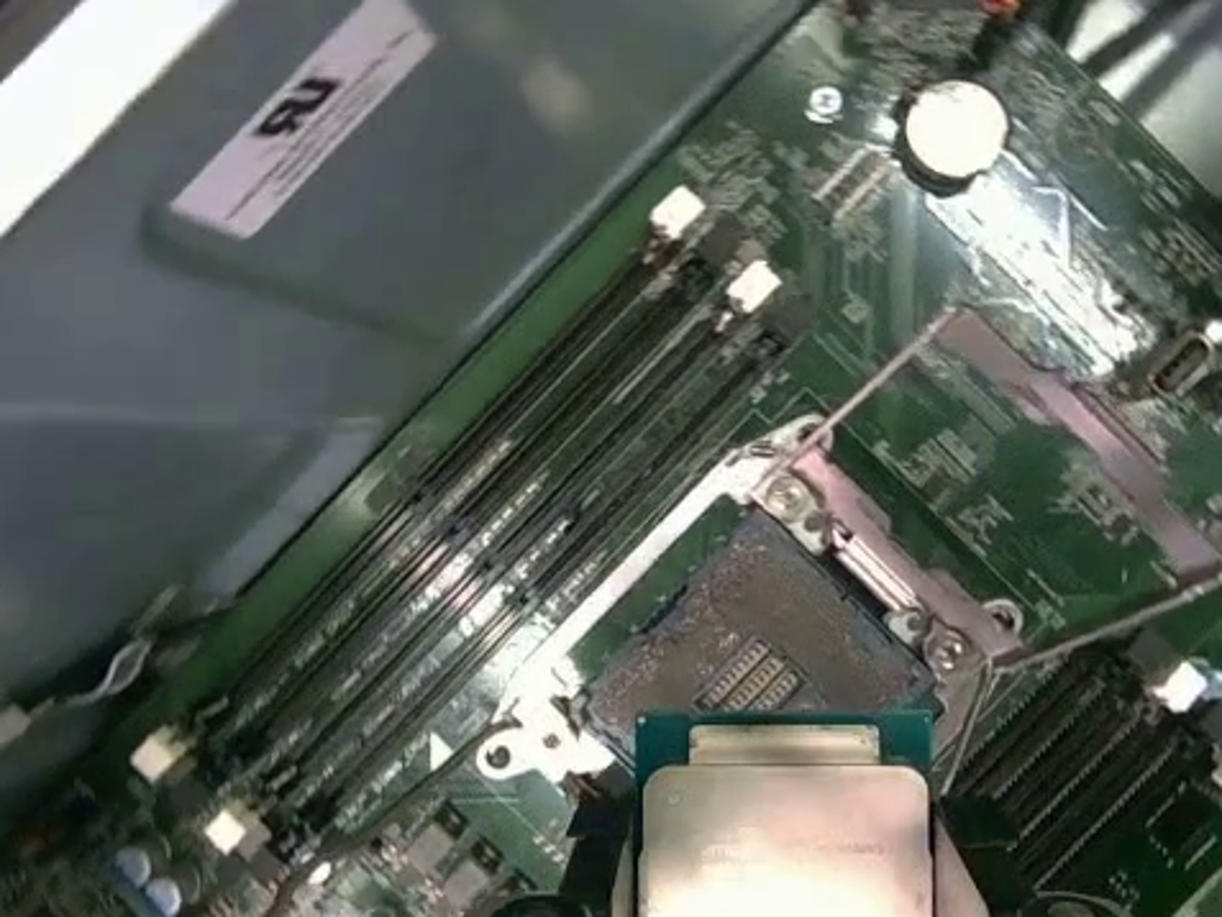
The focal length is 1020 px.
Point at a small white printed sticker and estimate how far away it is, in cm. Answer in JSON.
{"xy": [283, 144], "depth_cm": 10.5}
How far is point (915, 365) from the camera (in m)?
0.216
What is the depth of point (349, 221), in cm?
13.0
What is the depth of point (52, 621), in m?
0.159
